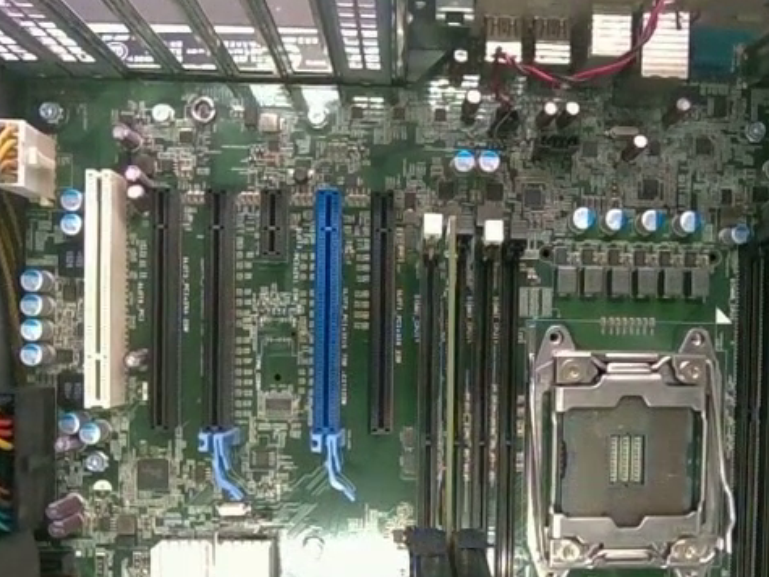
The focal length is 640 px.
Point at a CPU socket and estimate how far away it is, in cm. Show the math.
Position in the image: (628, 490)
Opposite edges: (628, 353), (631, 567)
Apparent size = sqrt((631 - 628)^2 + (567 - 353)^2) = 214 px
True size: about 8.3 cm
Distance = focal length * true size / apparent size = 640 * 8.3 / 214 = 24.8 cm
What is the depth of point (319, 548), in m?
0.25
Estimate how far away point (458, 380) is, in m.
0.24
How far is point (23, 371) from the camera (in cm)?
23.9
